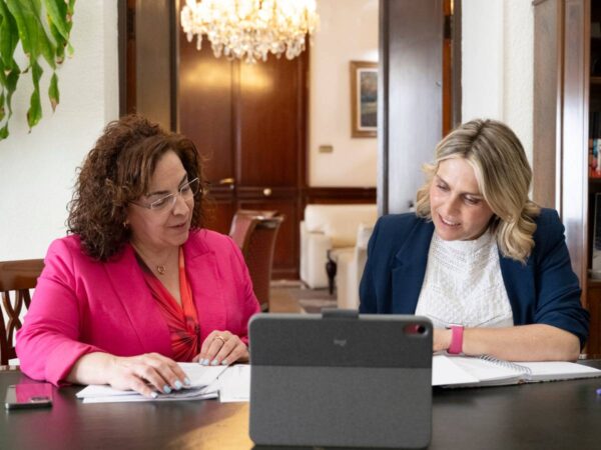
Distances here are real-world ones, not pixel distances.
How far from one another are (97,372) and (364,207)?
7444 millimetres

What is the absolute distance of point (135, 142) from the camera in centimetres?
203

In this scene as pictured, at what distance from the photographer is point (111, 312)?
193cm

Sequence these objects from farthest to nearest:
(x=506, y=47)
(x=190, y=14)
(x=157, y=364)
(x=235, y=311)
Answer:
(x=190, y=14) > (x=506, y=47) > (x=235, y=311) > (x=157, y=364)

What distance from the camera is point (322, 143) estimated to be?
9617 mm

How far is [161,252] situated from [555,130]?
81.2 inches

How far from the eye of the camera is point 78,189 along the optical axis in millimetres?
2037

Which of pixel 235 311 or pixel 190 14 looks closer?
pixel 235 311

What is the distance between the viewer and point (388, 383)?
120 centimetres

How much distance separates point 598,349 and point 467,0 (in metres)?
1.71

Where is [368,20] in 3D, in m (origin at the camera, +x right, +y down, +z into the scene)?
(0.78, -2.36, 9.57)

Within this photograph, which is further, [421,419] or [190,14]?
[190,14]

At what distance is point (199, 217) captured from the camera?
2244mm

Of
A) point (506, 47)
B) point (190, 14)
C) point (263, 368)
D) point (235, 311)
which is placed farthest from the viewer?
point (190, 14)

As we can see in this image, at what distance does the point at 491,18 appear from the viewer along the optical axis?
3.74m

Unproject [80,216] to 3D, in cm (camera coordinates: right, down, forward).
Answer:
(-53, -2, 200)

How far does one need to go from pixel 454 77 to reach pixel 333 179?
567 cm

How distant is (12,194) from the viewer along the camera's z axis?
3443 millimetres

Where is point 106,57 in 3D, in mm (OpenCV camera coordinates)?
(-810, -702, 3471)

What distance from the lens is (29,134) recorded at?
342cm

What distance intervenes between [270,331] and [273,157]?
27.7 ft

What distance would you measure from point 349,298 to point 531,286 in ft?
15.6

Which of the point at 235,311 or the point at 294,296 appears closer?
the point at 235,311
